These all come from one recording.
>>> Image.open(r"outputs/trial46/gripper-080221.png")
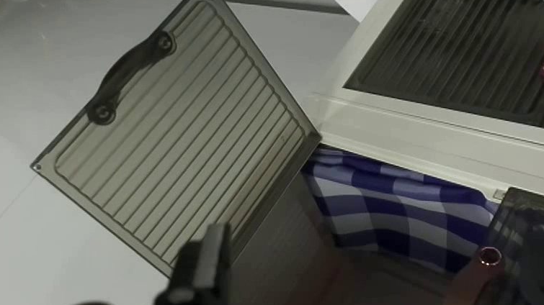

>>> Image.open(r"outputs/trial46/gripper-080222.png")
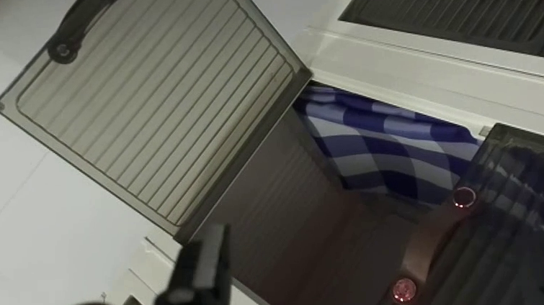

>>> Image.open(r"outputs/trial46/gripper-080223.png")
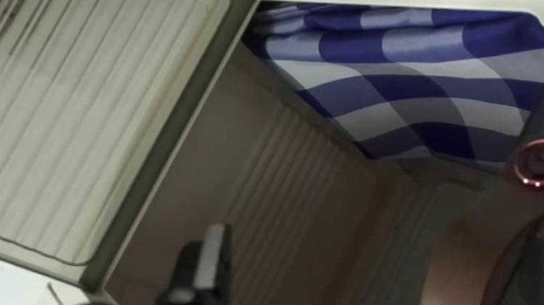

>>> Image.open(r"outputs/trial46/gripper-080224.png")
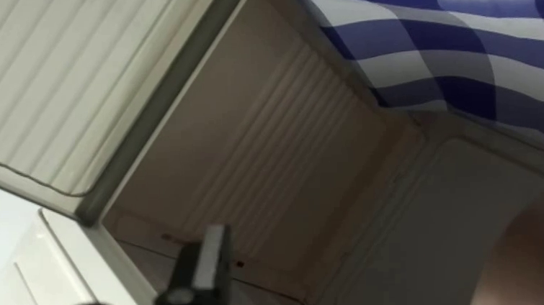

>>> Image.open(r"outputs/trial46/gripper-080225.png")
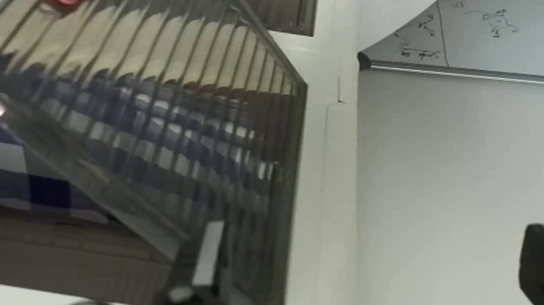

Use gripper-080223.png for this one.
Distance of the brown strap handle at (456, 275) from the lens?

15.1 centimetres

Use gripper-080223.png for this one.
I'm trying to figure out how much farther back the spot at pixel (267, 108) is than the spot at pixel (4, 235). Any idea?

11.6 centimetres

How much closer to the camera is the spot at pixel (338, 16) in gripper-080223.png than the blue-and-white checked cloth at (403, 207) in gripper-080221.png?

26.1 centimetres

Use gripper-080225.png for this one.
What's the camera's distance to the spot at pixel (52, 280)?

58.6 centimetres

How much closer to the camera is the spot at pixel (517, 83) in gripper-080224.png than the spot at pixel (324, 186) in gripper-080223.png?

13.6 centimetres

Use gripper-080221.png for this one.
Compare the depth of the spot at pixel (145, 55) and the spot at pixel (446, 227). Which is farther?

the spot at pixel (446, 227)

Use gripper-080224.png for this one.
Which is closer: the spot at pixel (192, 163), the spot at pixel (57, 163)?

the spot at pixel (57, 163)

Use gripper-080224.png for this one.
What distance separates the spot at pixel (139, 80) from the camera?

27.1 centimetres

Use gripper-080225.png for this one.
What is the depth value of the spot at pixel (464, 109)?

89.9 centimetres

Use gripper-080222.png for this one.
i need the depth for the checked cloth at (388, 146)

53.8 centimetres

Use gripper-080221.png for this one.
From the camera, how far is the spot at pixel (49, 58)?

153.6 centimetres

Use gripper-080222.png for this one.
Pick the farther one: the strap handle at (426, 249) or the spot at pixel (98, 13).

the spot at pixel (98, 13)

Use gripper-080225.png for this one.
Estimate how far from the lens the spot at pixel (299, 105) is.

39.0 centimetres

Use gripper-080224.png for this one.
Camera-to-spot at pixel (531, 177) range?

42.0 centimetres

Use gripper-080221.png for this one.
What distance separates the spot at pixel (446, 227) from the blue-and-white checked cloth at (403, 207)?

4.6 centimetres

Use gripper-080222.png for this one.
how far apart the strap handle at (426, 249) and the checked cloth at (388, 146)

20.9 centimetres

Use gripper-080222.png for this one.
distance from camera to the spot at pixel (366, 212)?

70.6 centimetres

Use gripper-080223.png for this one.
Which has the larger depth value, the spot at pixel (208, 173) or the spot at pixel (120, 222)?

the spot at pixel (208, 173)

